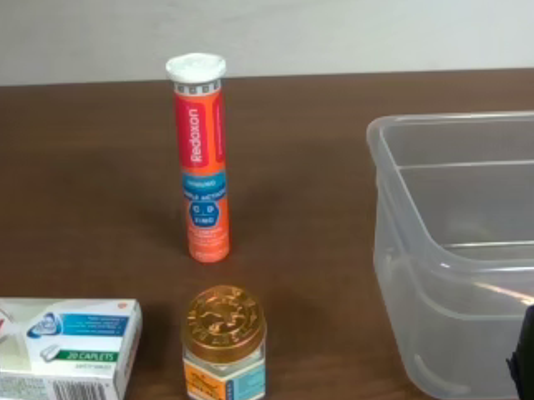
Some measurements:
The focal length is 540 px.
Question: In the photo, is the gold embossed lid further right or further left than the white Panadol box at <65, 339>?
Answer: Right.

Question: Does a 7 centimetres forward stroke of the gripper leave the fingertips short of the gold embossed lid? Yes or no?
Answer: Yes.

